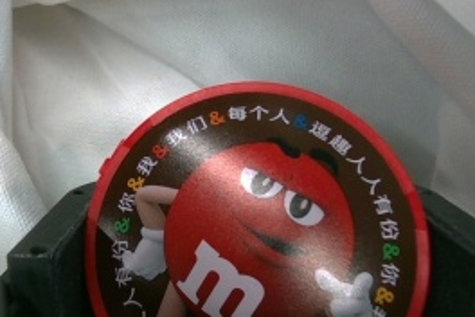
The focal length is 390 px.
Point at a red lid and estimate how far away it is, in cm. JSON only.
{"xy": [258, 236], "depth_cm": 6.9}
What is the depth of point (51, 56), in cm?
16.1
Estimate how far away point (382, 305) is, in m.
0.067
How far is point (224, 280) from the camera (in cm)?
6.8
